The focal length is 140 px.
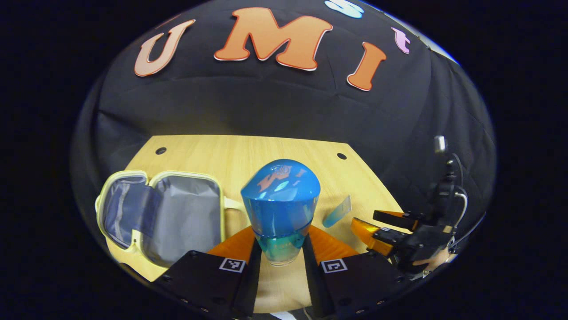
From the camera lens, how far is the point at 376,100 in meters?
0.55

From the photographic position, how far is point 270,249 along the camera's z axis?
9.9cm

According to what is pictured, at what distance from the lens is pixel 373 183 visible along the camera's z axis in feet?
1.90

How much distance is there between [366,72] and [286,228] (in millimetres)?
719

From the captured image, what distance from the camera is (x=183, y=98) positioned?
0.42 m

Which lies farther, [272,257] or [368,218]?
[368,218]

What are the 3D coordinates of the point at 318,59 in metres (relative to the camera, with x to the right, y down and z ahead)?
(0.135, -0.443, 0.391)

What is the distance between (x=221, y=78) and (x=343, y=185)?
66.9 cm

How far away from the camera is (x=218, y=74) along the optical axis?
384 mm

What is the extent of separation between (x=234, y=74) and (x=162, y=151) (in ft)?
1.59

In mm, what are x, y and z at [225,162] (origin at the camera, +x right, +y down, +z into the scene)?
(-222, -2, 515)

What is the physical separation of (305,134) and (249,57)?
1.577ft

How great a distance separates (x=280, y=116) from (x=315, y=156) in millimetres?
264

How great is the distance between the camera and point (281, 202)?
7.2 cm

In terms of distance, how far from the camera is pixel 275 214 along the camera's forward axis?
0.08 metres

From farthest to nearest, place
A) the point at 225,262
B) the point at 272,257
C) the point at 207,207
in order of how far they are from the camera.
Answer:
the point at 207,207 → the point at 272,257 → the point at 225,262

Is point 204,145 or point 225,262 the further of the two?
point 204,145

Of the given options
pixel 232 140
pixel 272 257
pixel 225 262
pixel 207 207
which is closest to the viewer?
pixel 225 262

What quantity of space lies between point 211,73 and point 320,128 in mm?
569

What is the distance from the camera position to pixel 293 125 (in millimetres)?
641

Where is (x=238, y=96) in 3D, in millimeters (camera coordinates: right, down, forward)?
(-175, -293, 485)

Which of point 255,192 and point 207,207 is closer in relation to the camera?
point 255,192

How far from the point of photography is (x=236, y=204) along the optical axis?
33.6 centimetres
